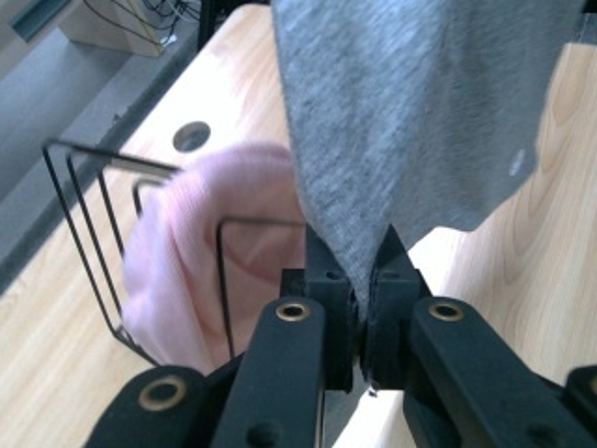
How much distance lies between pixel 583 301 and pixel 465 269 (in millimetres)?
88

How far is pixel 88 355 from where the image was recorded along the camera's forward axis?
0.385 metres

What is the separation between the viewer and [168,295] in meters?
0.196

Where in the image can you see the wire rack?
(86,215)

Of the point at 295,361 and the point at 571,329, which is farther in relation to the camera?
the point at 571,329

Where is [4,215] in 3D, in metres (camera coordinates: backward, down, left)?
(-1.365, -0.028, 0.986)

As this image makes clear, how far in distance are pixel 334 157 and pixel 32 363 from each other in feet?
1.434

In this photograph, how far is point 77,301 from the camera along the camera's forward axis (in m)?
0.418

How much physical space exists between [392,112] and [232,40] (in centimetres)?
55.8

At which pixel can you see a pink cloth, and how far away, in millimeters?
(189, 252), 191 millimeters

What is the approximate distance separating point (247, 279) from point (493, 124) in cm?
15.2

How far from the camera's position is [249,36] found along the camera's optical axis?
568mm

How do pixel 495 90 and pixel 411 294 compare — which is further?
pixel 495 90

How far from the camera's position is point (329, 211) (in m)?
0.085

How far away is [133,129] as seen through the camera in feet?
4.690

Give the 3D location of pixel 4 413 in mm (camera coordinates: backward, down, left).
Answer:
(-376, 175, 272)

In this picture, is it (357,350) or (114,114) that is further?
(114,114)

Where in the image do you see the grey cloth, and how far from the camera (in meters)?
[413, 112], 0.080 meters

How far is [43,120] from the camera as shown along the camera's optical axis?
1.573 meters

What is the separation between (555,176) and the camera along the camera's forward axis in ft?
1.196
